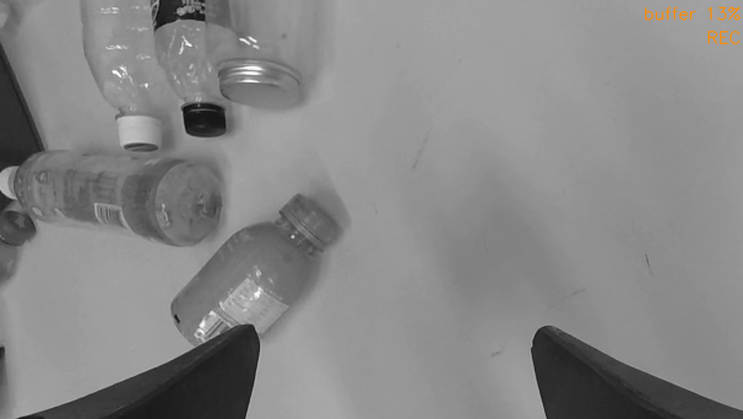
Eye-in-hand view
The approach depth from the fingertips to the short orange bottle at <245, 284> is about 107 mm.
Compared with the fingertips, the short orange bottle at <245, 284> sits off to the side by 94 mm left.
